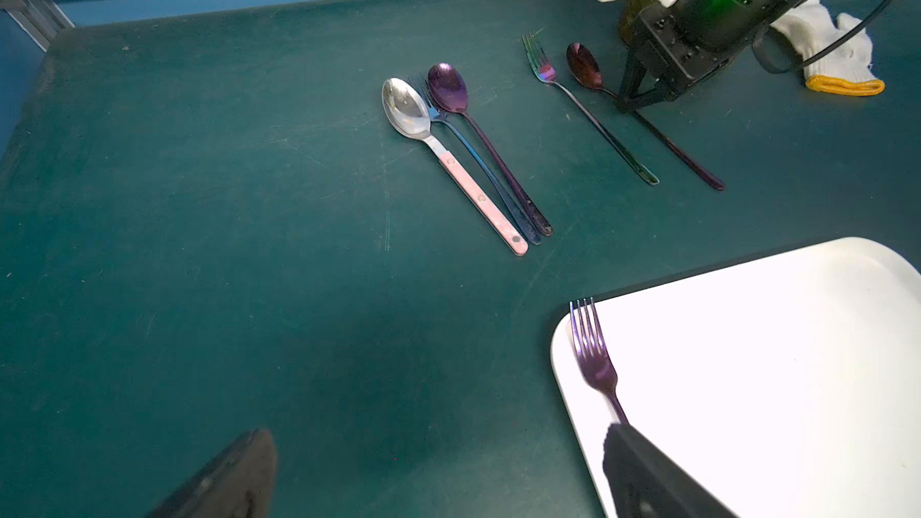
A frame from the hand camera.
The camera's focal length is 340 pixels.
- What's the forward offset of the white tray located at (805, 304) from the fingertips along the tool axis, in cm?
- Approx. 15.2 cm.
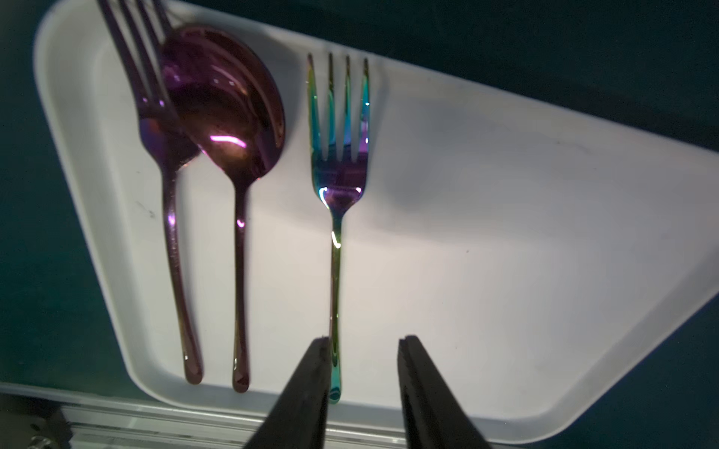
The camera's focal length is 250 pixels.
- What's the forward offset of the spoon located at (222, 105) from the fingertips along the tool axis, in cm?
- Approx. 3.1 cm.
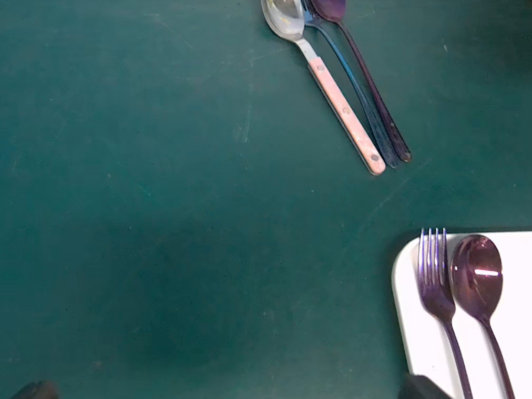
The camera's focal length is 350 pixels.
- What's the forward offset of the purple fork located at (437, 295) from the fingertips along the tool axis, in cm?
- Approx. 12.3 cm.
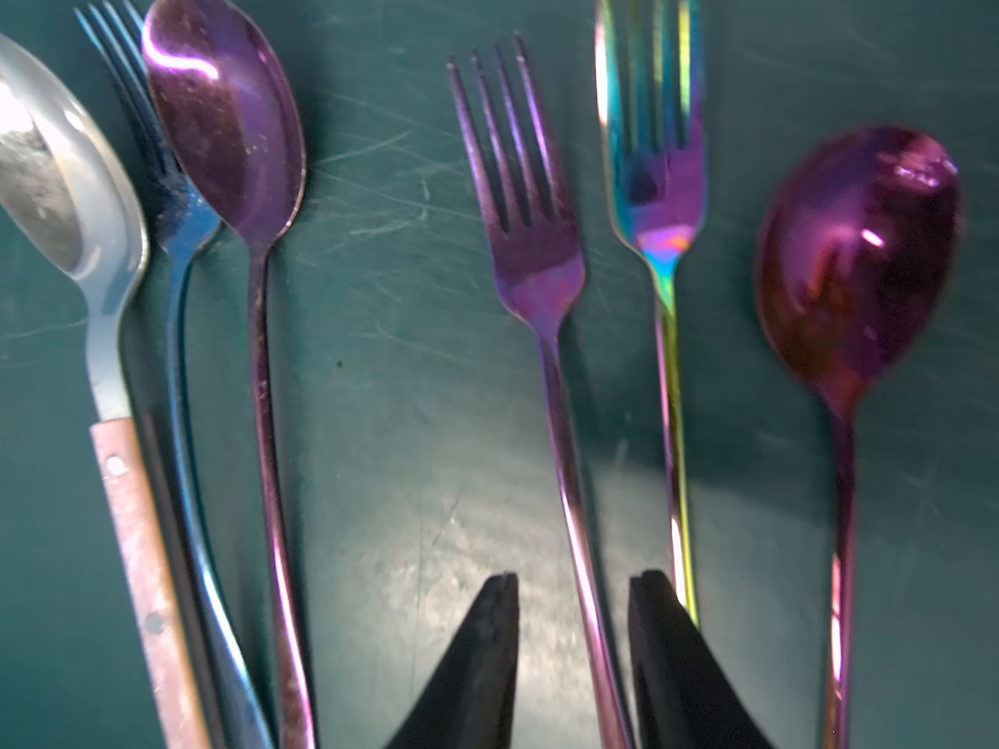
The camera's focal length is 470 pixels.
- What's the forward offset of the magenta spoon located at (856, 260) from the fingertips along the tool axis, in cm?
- Approx. 3.0 cm.
